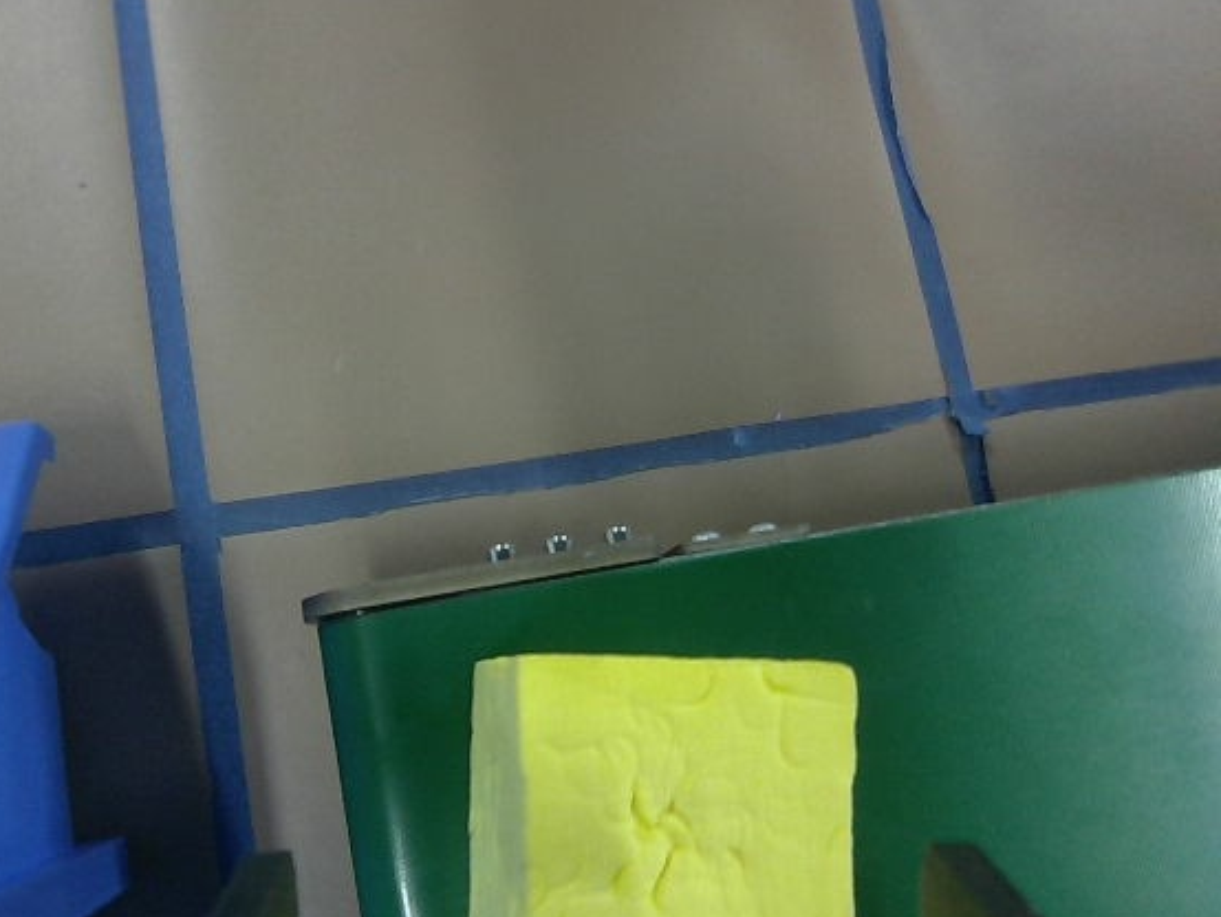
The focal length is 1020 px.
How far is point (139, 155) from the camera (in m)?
0.306
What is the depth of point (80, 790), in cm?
27.1
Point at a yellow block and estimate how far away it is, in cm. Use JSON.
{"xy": [664, 801], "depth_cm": 17.1}
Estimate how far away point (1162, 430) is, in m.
0.336
